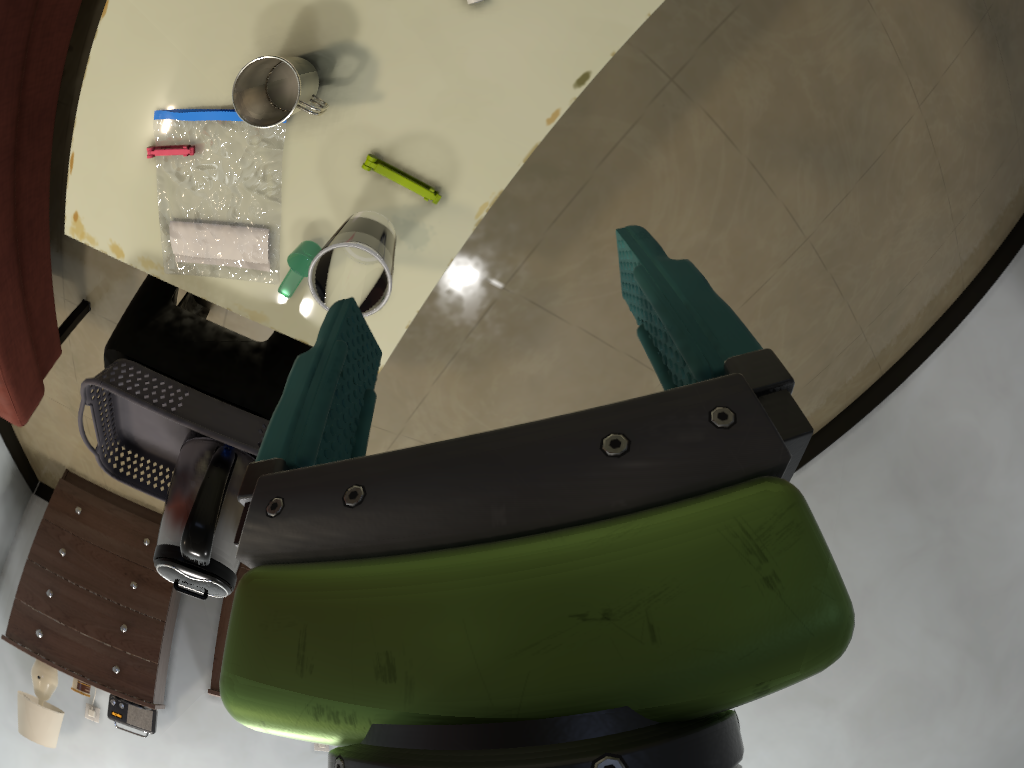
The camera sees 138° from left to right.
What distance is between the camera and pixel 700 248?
925 mm

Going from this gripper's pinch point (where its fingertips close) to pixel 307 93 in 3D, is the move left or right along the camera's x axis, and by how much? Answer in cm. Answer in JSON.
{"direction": "left", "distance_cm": 16.8}

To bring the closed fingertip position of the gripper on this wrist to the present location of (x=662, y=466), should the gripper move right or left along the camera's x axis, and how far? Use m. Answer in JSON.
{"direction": "right", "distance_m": 0.030}

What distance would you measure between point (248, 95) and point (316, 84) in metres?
0.064

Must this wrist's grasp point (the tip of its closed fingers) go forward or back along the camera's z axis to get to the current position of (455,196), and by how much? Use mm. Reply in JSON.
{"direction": "forward", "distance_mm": 254}

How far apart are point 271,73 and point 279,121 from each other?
84mm

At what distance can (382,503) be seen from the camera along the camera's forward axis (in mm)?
64

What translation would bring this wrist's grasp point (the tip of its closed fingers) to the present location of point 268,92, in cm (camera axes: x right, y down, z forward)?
(-22.4, -24.5, 14.2)

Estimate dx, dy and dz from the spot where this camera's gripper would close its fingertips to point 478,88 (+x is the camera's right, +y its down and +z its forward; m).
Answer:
(-0.023, -0.241, 0.179)

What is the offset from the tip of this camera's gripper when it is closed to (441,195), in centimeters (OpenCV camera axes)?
(-6.4, -16.0, 25.2)

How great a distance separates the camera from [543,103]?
0.344 m

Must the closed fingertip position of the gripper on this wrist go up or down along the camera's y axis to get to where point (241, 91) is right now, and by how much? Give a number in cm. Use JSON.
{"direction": "up", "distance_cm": 21.5}

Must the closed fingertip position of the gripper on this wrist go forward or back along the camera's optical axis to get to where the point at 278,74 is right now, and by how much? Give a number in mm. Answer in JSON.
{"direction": "forward", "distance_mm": 132}

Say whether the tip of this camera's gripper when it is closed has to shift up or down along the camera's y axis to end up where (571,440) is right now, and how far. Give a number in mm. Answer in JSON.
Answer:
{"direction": "down", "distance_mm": 42}

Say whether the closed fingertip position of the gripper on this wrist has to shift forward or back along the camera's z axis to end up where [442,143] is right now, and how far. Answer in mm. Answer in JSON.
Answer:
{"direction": "forward", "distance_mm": 213}

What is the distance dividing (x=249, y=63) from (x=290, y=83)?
0.232 feet

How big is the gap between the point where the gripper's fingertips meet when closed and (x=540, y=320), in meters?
0.896

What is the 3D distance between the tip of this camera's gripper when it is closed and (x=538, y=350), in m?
0.956

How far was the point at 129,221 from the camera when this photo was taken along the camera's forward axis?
340 mm

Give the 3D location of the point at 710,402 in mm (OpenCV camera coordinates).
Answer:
(32, 3, 63)
